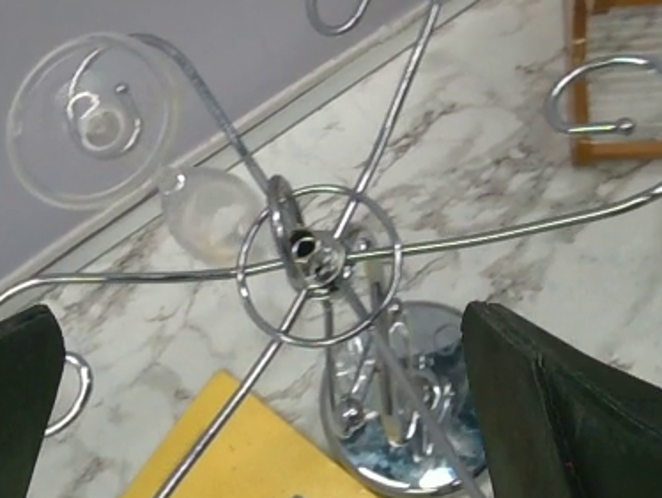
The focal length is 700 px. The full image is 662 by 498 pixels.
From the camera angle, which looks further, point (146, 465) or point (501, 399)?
point (146, 465)

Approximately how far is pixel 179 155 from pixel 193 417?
24.7 cm

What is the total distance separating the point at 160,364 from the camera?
1.914ft

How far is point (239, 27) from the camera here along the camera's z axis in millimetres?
566

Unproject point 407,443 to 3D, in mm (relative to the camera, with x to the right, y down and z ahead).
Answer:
(54, 138, 499)

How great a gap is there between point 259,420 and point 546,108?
34.6 cm

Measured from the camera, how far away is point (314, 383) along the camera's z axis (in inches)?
21.64

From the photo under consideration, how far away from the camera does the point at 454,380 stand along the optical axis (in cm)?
51.1

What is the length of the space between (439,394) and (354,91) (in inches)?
11.23

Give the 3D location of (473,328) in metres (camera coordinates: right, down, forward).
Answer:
(0.030, 0.017, 0.148)

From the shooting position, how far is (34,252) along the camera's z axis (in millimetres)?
644

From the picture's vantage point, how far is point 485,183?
57.6 centimetres

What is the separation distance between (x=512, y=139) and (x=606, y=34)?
0.125 m

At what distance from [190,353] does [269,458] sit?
116 millimetres

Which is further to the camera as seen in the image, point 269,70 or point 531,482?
point 269,70

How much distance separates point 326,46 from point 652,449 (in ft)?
1.990

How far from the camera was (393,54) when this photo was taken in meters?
0.643

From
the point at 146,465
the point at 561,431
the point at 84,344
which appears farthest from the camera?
the point at 84,344

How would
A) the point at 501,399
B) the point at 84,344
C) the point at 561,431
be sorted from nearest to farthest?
the point at 561,431, the point at 501,399, the point at 84,344

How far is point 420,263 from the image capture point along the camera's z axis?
565 mm

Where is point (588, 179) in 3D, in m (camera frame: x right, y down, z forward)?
(0.204, -0.055, 0.559)

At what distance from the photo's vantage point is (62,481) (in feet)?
1.856
